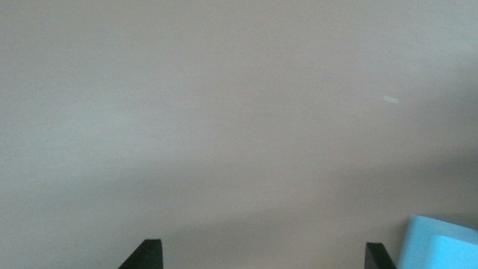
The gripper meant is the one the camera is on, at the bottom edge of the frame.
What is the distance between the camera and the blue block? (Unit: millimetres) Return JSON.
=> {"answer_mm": 286}
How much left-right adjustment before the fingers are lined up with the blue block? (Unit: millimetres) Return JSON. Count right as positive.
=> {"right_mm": 146}
